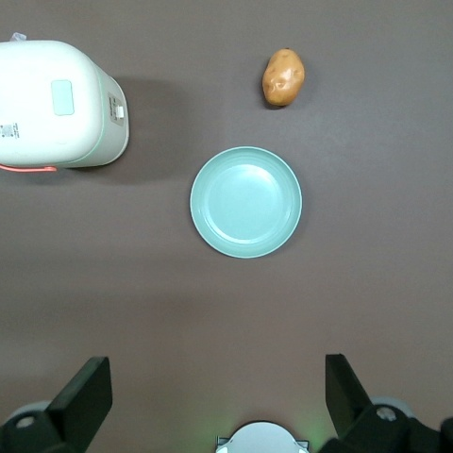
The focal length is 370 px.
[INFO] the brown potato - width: 7 centimetres.
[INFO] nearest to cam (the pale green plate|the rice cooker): The rice cooker.
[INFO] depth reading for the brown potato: 59 centimetres.
